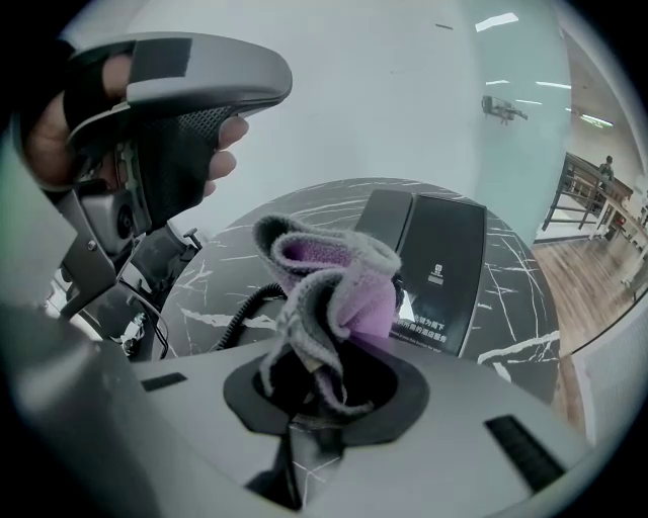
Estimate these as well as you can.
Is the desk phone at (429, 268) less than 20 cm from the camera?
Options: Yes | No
Yes

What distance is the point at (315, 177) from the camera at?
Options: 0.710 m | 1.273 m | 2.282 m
0.710 m

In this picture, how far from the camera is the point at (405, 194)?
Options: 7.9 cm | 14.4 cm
14.4 cm

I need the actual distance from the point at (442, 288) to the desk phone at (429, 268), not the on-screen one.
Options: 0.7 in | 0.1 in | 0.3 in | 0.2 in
0.7 in

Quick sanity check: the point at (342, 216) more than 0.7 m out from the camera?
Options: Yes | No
No

